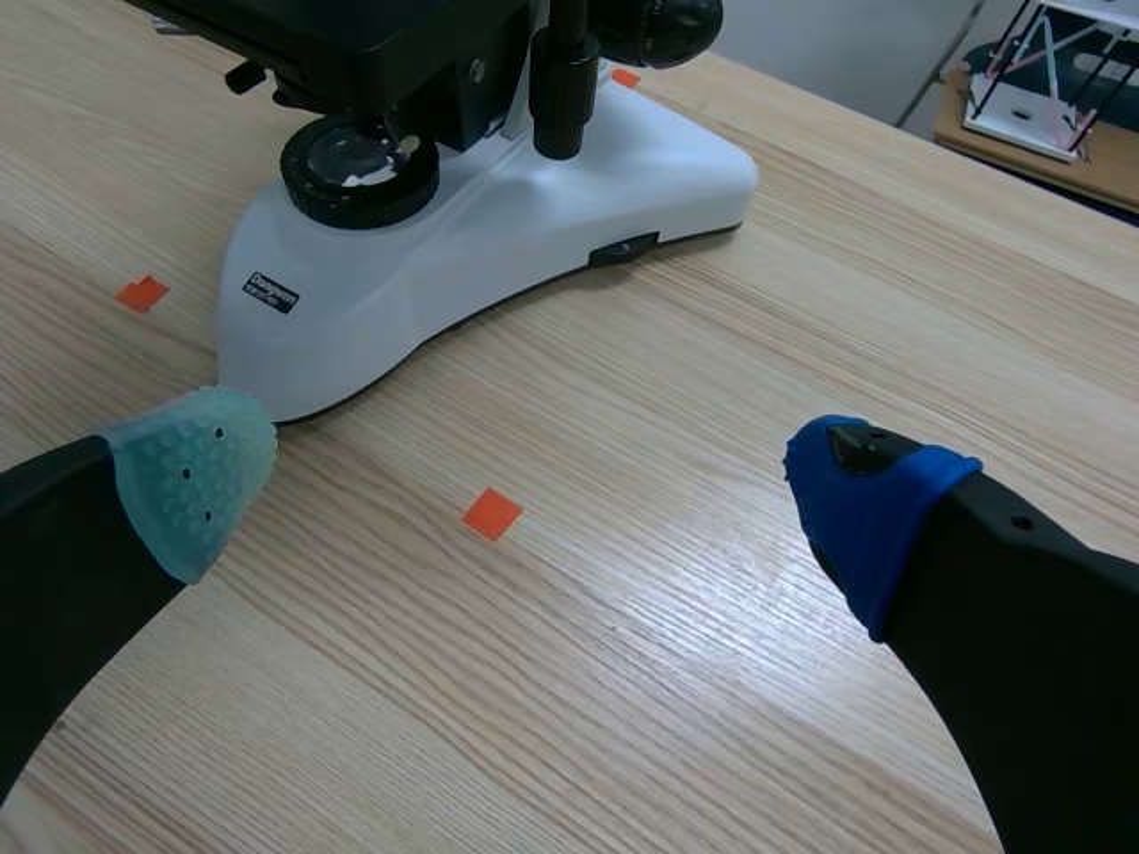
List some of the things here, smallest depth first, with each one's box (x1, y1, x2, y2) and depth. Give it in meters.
- orange tape square: [463, 487, 523, 541]; 0.302 m
- white microscope: [130, 0, 758, 422]; 0.316 m
- orange tape square: [116, 276, 169, 313]; 0.344 m
- white metal stand: [963, 0, 1139, 162]; 1.036 m

